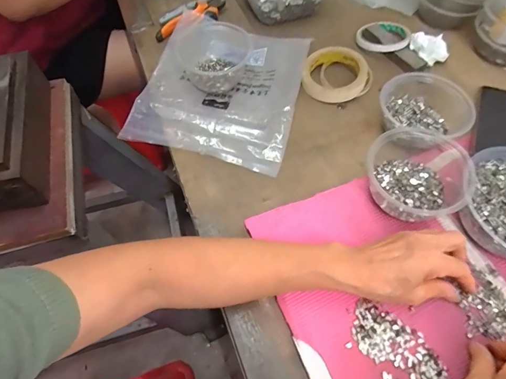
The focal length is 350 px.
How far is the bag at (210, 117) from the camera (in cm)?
53.5
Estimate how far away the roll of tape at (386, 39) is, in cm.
59.4
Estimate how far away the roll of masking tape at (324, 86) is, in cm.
54.8
